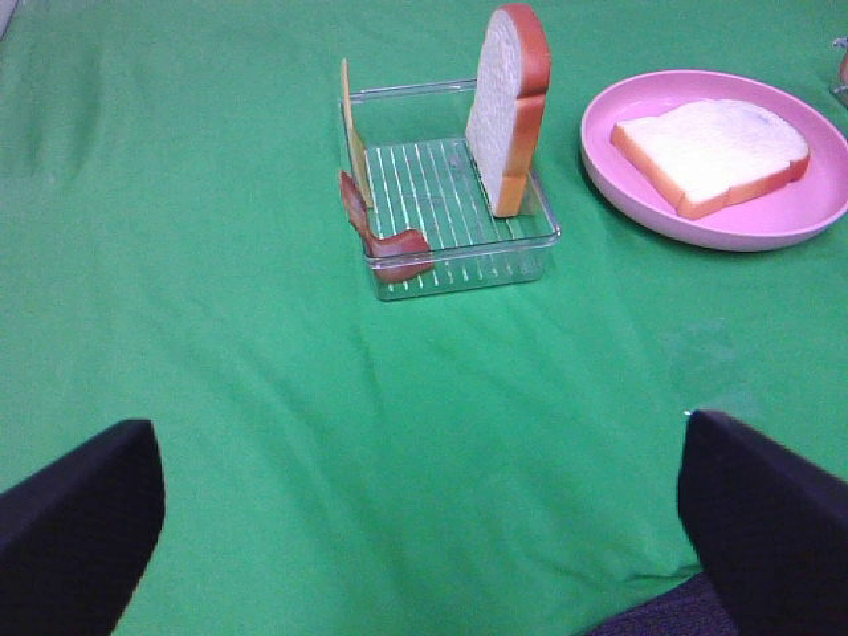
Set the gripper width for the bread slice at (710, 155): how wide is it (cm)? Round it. 13 centimetres
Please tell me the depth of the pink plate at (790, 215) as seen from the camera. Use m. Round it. 0.51 metres
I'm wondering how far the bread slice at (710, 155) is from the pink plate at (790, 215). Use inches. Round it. 3 inches
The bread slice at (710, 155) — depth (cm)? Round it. 52 centimetres
